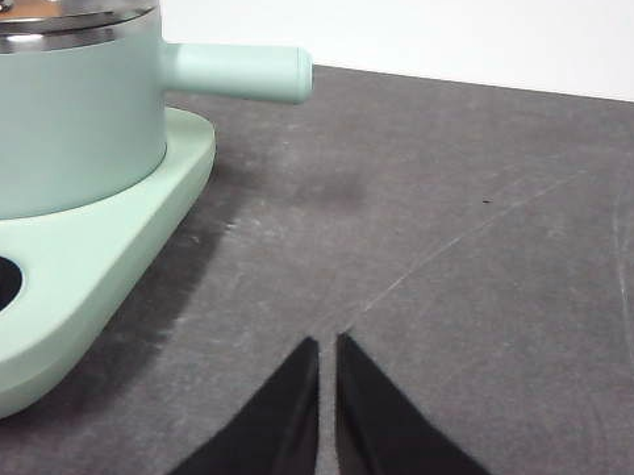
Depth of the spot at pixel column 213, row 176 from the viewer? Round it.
45 cm.
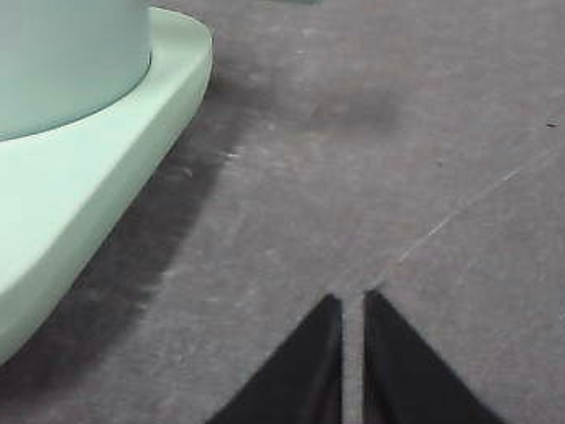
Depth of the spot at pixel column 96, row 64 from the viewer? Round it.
31 cm.
